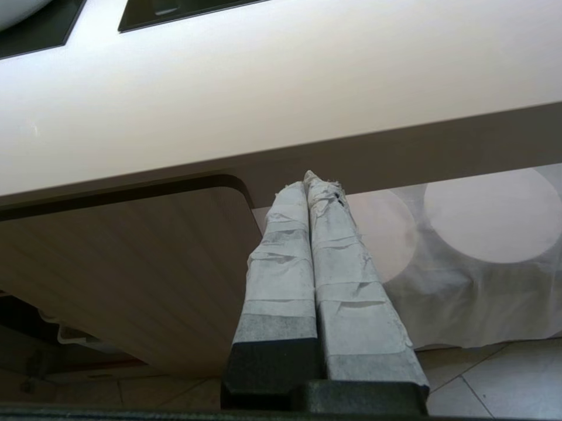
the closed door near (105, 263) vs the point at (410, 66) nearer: point at (410, 66)
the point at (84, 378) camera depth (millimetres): 1120
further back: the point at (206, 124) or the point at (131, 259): point at (131, 259)
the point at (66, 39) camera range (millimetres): 535
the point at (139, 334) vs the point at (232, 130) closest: point at (232, 130)
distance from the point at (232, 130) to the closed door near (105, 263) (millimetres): 266
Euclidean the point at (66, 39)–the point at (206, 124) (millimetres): 333
